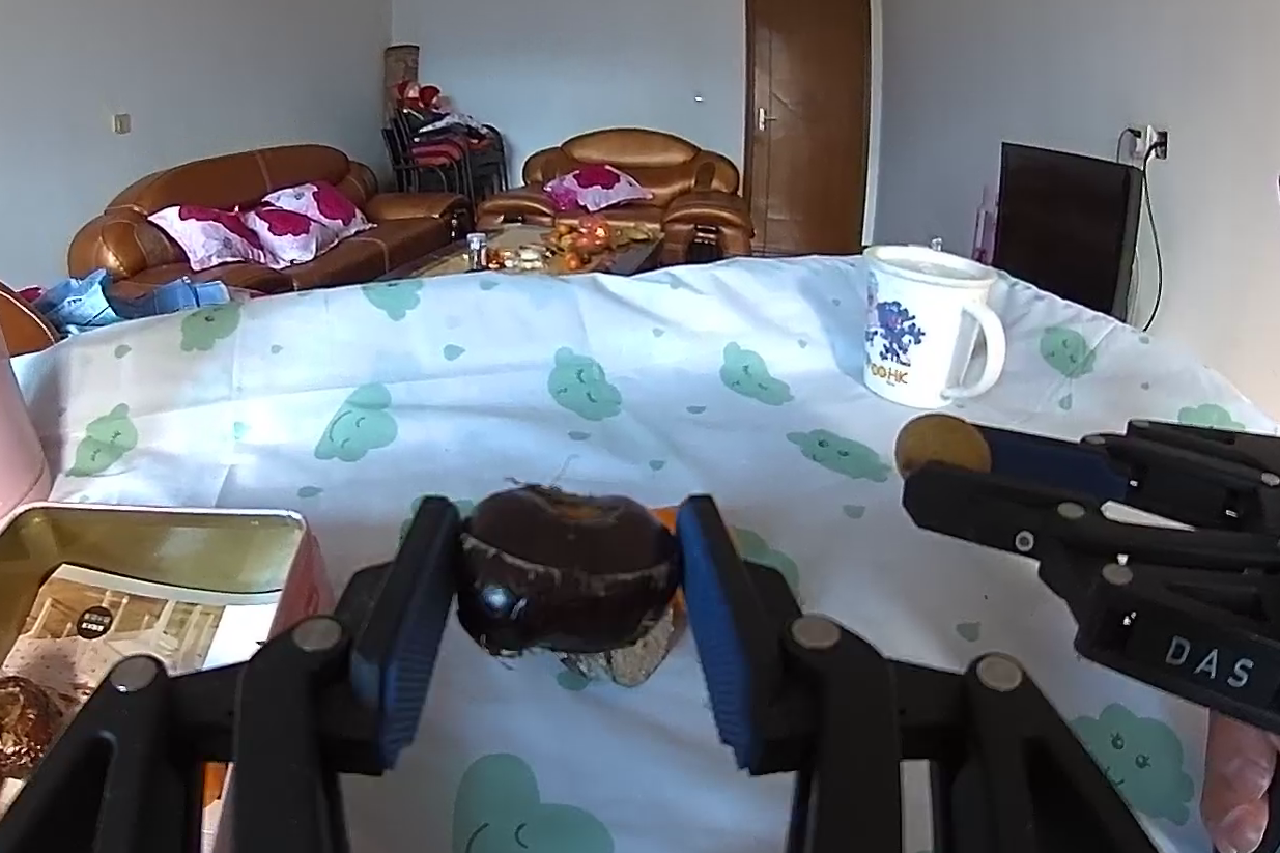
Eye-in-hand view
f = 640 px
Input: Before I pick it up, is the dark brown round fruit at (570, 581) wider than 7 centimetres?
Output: No
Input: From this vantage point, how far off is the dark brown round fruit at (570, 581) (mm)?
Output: 96 millimetres
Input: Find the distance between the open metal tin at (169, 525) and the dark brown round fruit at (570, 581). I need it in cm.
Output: 19.3 centimetres
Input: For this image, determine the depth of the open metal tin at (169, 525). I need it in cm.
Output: 20.6 centimetres
